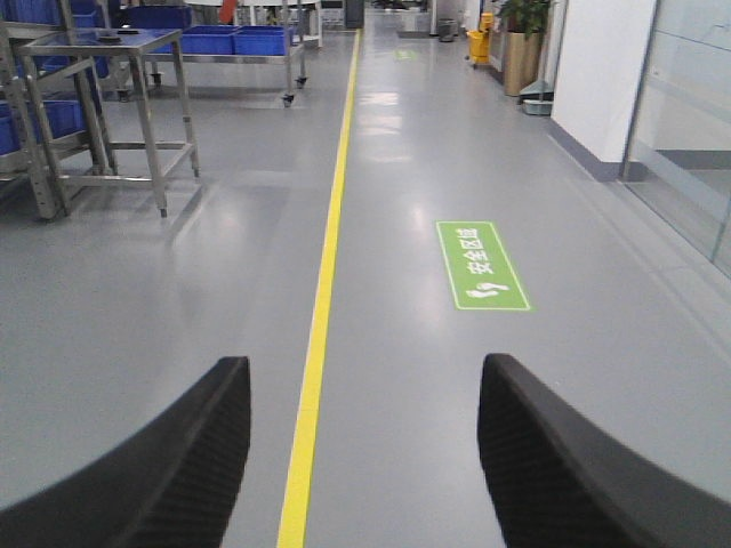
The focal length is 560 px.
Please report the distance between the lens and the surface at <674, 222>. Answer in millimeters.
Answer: 2719 mm.
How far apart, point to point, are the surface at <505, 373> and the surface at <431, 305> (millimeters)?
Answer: 1992 mm.
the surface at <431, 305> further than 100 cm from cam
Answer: Yes.
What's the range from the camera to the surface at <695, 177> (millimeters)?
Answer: 2570 mm.
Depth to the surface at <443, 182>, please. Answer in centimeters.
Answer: 322.5 cm.
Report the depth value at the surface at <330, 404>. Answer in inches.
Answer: 63.5 in.
